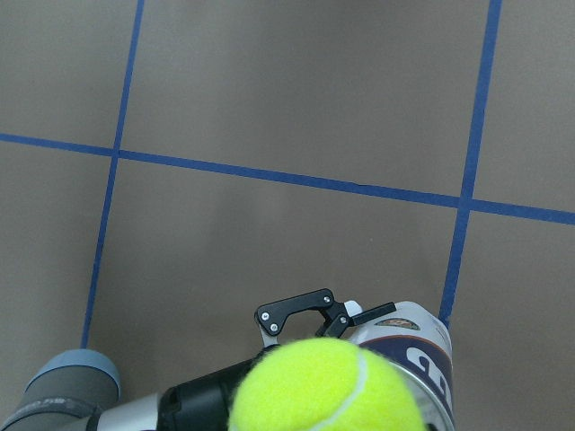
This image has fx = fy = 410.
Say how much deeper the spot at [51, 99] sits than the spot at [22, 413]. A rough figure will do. 10 inches.
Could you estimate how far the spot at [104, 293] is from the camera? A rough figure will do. The camera is 20 inches from the spot at [104, 293].
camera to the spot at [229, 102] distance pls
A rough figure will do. The camera is 18 inches from the spot at [229, 102].
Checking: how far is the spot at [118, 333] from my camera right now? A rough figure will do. That's 20 inches.
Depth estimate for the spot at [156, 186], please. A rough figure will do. Looks like 19 inches.
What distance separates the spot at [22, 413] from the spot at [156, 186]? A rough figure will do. roughly 10 inches
